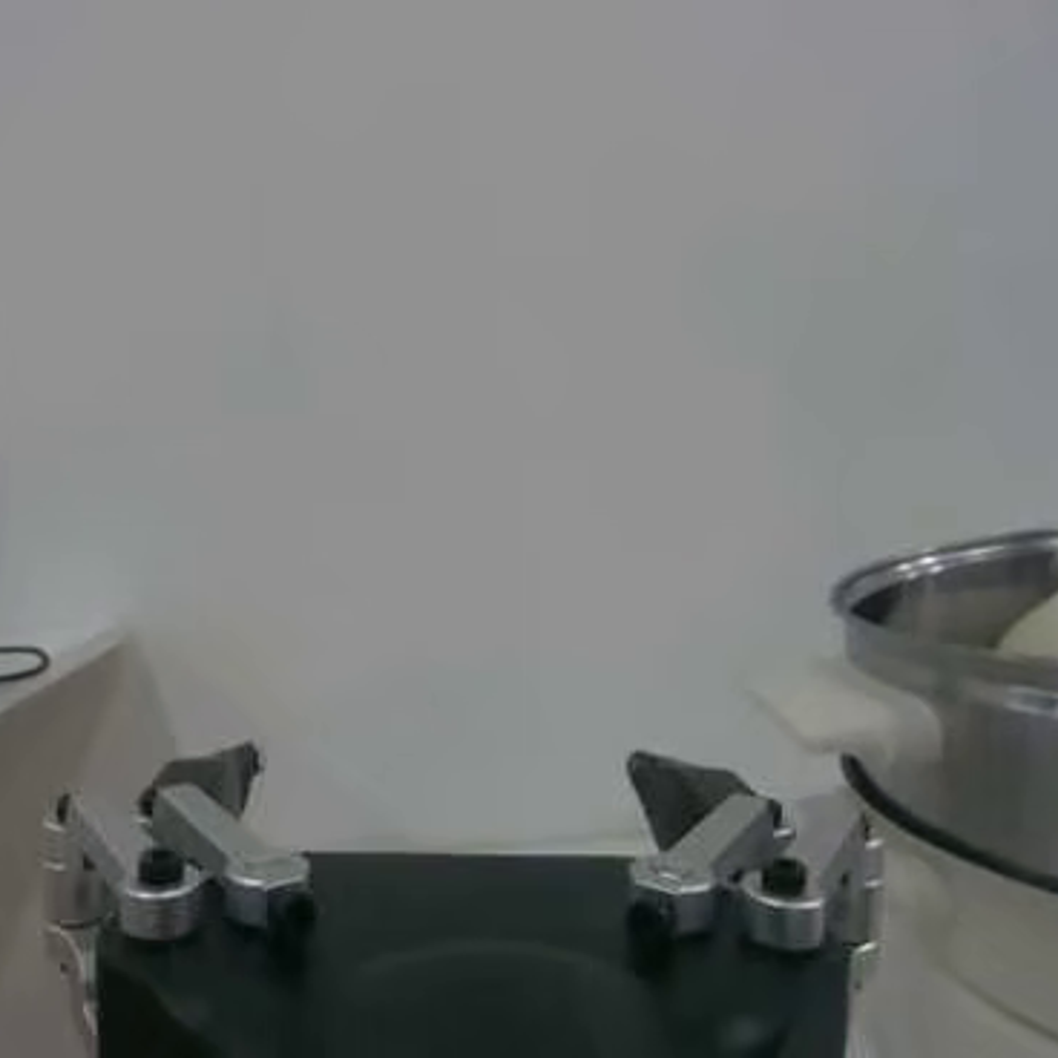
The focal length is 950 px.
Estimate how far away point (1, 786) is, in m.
0.767
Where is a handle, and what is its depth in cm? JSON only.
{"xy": [849, 714], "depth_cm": 34.3}
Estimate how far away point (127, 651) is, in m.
0.739
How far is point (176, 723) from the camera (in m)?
0.740
